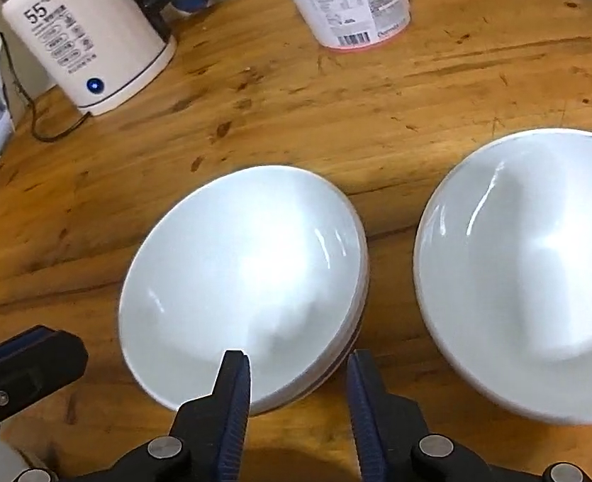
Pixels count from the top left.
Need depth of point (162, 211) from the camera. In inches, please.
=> 12.1 inches
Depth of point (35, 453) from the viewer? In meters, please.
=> 0.232 meters
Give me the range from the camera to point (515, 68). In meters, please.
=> 0.259 meters
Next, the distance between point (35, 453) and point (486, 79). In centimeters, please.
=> 39.9 centimeters
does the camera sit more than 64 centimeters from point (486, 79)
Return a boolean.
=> False
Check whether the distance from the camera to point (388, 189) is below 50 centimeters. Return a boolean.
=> True
